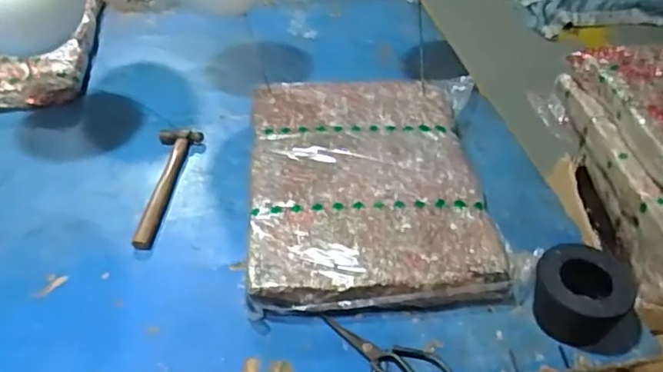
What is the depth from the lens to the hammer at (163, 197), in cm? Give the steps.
Edges: (189, 129), (133, 246)
Actual span parallel to the image plane ≈ 20.6 cm
Span in pixels = √((189 - 133)² + (246 - 129)²) = 130 px
Focal length ≈ 600 px
Depth = focal length · actual span / span in pixels = 600 · 20.6 / 130 = 95.1 cm
